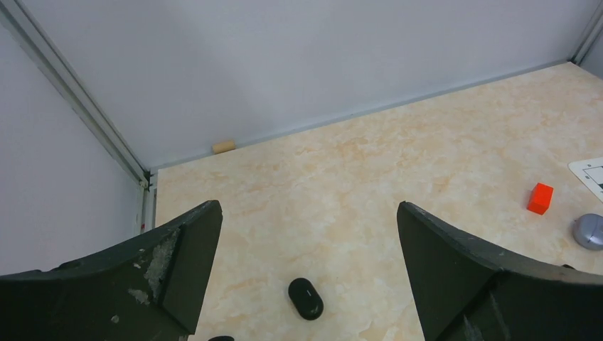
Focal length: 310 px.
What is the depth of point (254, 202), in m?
0.61
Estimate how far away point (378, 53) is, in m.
0.69
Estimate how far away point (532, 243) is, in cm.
50.4
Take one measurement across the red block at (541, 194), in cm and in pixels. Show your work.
Physical span ≈ 5.4 cm
Opposite edges: (536, 212), (545, 184)
Span in the image = √((545 − 536)² + (212 − 184)²) = 29 px
